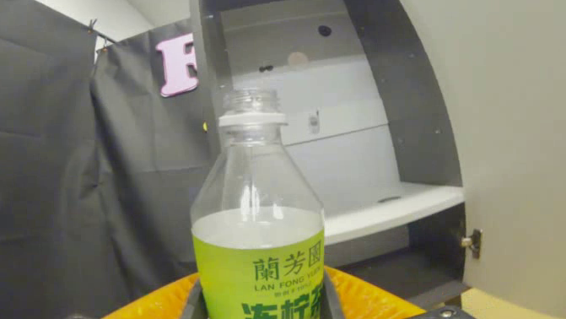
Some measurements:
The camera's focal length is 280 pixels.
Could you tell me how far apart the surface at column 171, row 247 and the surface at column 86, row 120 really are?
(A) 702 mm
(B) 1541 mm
(A) 702 mm

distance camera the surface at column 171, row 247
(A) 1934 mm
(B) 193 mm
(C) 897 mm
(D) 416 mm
(C) 897 mm

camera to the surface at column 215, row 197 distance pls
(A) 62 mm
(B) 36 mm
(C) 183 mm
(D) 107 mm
(D) 107 mm

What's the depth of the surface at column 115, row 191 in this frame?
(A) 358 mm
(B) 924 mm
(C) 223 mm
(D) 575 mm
(B) 924 mm

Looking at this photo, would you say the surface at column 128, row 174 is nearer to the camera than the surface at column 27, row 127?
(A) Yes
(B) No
(B) No

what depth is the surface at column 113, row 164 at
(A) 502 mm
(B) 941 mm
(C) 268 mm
(B) 941 mm

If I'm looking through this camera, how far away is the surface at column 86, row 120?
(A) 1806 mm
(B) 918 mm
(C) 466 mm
(B) 918 mm

